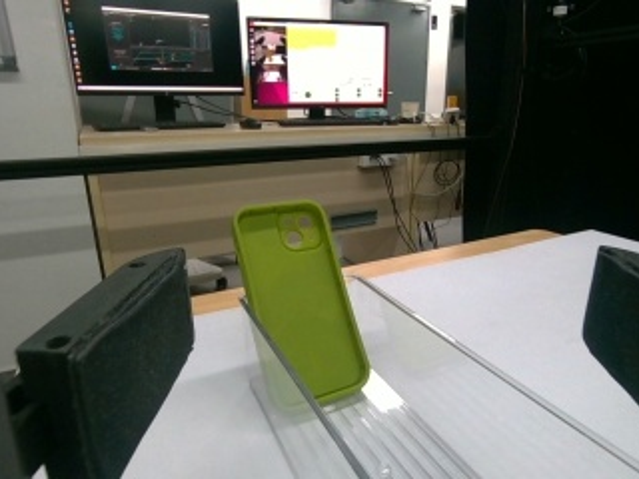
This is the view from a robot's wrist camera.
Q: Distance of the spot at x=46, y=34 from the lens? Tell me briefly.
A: The depth at the spot at x=46, y=34 is 1.16 m.
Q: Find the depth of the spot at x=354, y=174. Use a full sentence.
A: Relative to the camera, the spot at x=354, y=174 sits at a depth of 1.69 m.
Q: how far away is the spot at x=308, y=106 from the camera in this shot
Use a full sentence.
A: The photo places the spot at x=308, y=106 at a depth of 1.90 m.
